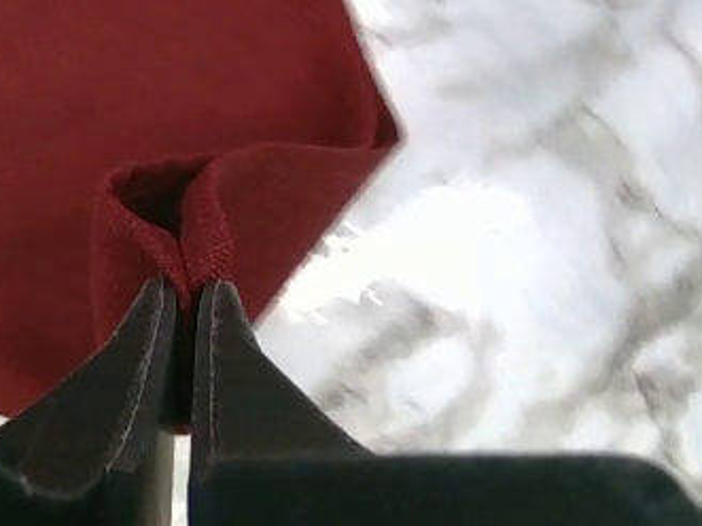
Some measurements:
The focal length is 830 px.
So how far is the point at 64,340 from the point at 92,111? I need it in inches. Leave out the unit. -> 3
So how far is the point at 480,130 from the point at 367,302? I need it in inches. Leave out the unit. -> 3
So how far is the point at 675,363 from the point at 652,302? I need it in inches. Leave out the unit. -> 1
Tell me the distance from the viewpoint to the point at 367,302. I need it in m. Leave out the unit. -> 0.28
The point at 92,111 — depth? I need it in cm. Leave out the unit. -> 24
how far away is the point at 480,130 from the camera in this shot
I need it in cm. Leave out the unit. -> 29
